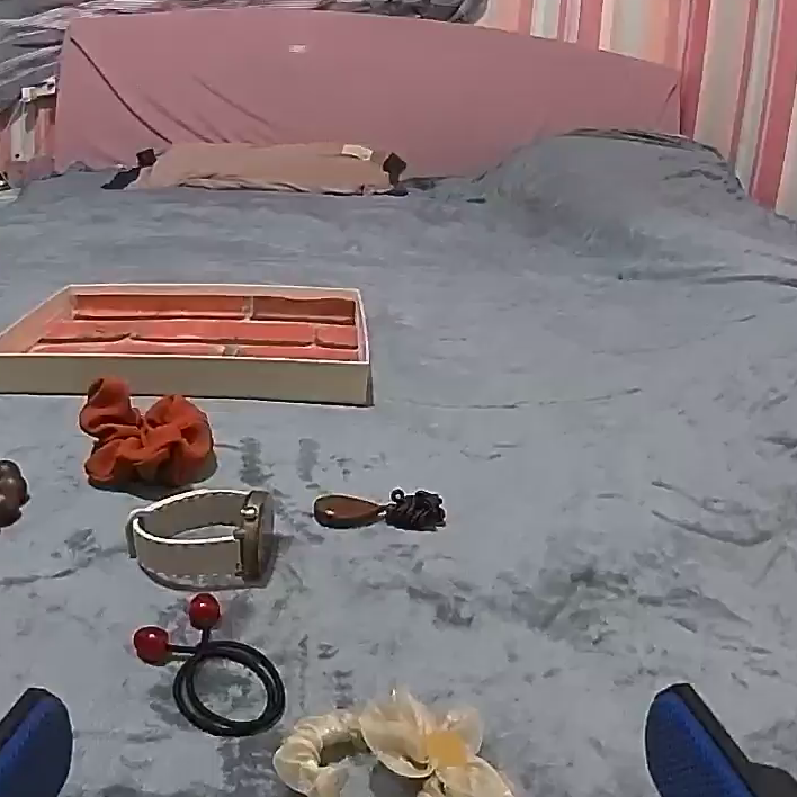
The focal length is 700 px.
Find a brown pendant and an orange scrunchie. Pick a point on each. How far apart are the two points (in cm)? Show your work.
Brown pendant: at (342, 511), depth ≈ 40.3 cm
Orange scrunchie: at (161, 446), depth ≈ 39.1 cm
Offset in the image plane ≈ 11.1 cm
Depth offset = 40.3 - 39.1 = 1.2 cm
Straight-line distance = √(offset in the image plane² + depth offset²) = √(11.1² + 1.2²) = 11.2 cm
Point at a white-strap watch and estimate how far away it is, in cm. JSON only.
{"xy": [168, 547], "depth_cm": 33.3}
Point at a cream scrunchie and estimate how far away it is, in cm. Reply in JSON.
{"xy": [418, 745], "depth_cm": 24.1}
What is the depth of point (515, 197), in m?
1.62
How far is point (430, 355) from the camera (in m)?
0.67
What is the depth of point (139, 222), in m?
1.20
